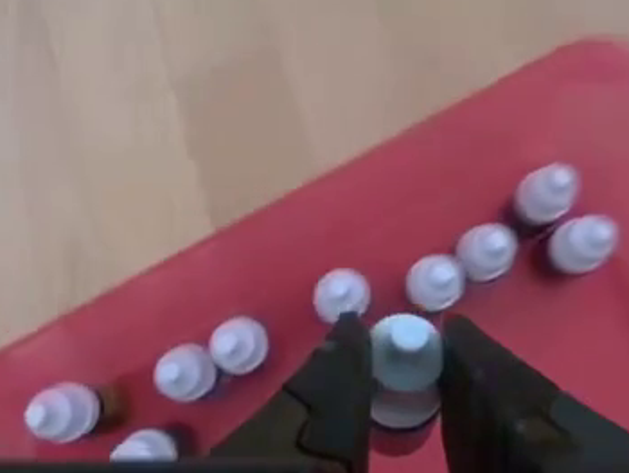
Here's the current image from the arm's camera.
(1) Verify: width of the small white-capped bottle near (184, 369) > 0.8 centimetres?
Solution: Yes.
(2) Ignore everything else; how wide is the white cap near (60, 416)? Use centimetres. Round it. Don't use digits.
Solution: Two centimetres.
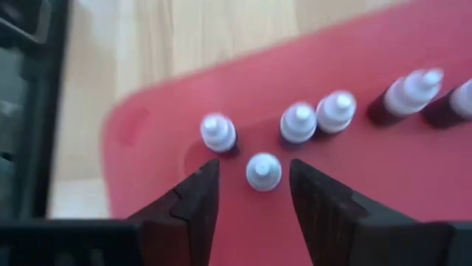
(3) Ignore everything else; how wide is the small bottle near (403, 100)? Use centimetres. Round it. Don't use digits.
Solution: Two centimetres.
